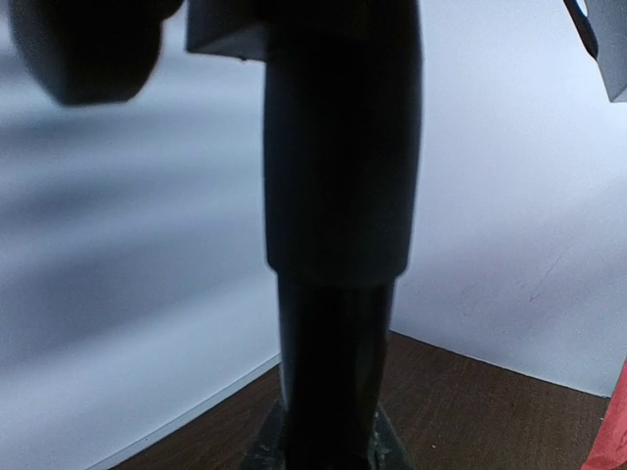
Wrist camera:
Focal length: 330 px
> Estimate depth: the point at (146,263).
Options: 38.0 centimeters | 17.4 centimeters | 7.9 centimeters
38.0 centimeters
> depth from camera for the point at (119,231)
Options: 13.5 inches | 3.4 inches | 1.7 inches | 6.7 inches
13.5 inches
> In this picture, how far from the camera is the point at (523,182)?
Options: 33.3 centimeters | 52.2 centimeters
52.2 centimeters
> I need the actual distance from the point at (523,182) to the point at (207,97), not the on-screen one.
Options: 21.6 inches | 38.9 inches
21.6 inches
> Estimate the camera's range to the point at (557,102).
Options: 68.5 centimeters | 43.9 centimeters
43.9 centimeters
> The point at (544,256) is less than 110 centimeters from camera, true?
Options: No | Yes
Yes
